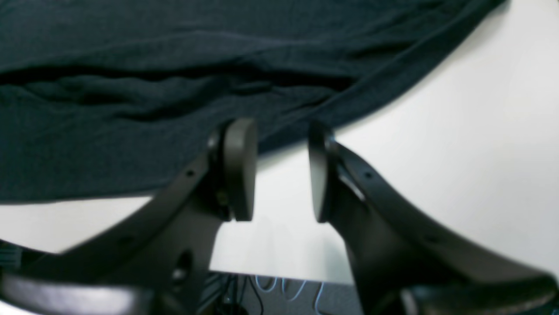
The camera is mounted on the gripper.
How far from the camera would you say the surface at (388, 261) is, in m? about 0.062 m
which one is more distant the surface at (461, 241) or the surface at (485, 104) the surface at (485, 104)
how far away is the surface at (1, 237) from the camera in this shot
Use m. about 0.172 m
The surface at (76, 21) is how far from the camera, in m? about 0.229 m
Give me the depth of the surface at (176, 204). Use m. about 0.068 m
Determine whether the surface at (226, 36) is positioned at a distance of less than 0.079 m from the camera. no
